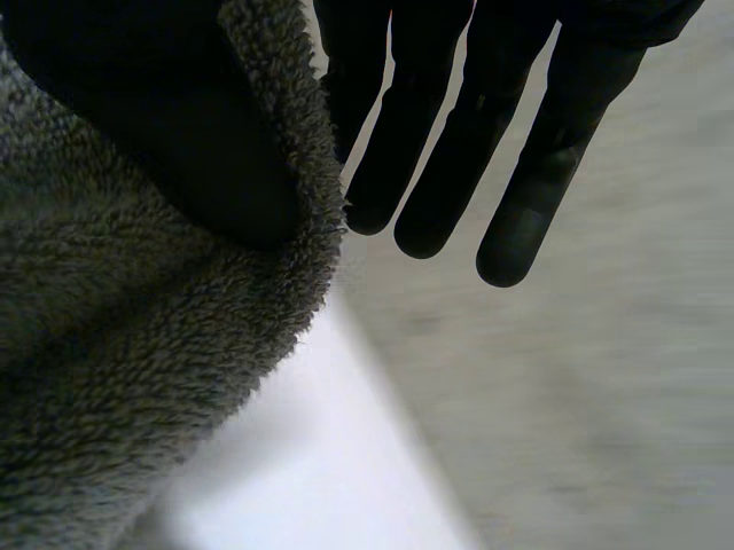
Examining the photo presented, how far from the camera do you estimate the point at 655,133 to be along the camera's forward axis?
0.404 m

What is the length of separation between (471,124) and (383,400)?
0.366 metres

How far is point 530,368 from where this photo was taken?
442 millimetres

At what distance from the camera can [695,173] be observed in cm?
39.1

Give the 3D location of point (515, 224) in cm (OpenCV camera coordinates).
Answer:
(4.0, -1.2, 11.8)

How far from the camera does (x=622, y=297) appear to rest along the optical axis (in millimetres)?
412

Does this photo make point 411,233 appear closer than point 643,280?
Yes

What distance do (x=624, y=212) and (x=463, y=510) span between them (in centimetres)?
32.9

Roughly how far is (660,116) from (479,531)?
0.428 meters

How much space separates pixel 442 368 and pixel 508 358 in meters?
0.069

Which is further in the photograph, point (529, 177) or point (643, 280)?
point (643, 280)

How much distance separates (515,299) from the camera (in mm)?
450

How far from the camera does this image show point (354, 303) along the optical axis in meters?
0.516

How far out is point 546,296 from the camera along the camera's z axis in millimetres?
438

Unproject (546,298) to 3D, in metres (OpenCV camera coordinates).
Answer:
(0.178, 0.027, 0.438)

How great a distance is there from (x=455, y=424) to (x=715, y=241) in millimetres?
289

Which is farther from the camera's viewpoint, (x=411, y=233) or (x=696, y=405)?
(x=696, y=405)

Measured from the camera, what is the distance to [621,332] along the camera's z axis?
0.412 meters

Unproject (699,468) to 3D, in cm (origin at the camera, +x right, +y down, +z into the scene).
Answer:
(28.9, 16.9, 38.5)

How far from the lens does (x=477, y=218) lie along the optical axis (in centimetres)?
46.6

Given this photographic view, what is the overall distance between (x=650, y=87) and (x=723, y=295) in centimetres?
19.4
